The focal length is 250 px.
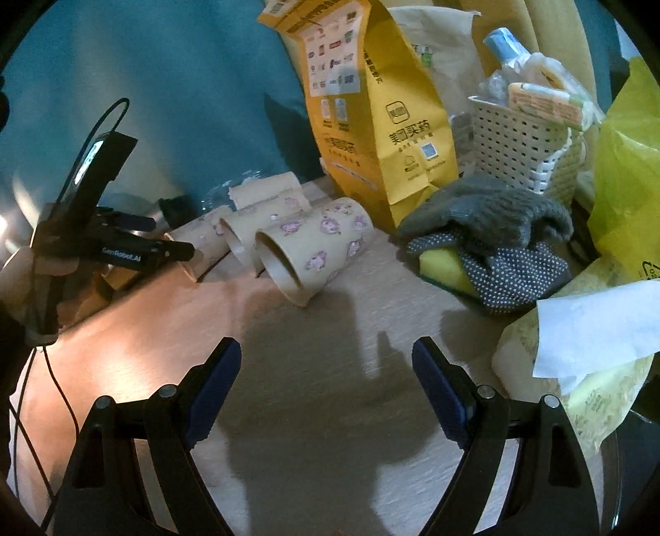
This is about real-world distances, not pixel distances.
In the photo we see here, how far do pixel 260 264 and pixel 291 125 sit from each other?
25.6 centimetres

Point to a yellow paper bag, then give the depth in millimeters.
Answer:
(371, 111), 161 millimeters

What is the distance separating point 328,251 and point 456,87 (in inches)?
8.27

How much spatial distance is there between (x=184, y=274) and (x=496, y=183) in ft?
1.20

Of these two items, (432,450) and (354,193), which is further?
(354,193)

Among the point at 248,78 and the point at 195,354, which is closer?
the point at 195,354

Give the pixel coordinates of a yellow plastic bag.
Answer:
(627, 173)

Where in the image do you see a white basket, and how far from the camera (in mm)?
(524, 144), 139 mm

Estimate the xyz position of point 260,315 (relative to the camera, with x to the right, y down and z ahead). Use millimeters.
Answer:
(-60, 40, 218)

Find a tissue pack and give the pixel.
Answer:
(586,359)

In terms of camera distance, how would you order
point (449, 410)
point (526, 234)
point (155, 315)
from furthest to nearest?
point (155, 315) > point (526, 234) > point (449, 410)

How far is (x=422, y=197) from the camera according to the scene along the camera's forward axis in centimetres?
21.2

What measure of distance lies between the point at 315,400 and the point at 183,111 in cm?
40.2

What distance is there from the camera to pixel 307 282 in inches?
6.78

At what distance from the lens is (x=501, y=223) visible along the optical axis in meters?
0.12

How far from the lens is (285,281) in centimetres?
22.9

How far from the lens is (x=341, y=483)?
0.11 m

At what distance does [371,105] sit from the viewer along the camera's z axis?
0.16m

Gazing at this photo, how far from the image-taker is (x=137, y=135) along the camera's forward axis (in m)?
0.27

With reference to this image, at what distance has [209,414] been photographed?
0.239 ft

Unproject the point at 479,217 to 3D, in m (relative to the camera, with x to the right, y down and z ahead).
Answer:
(0.094, -0.033, 0.136)
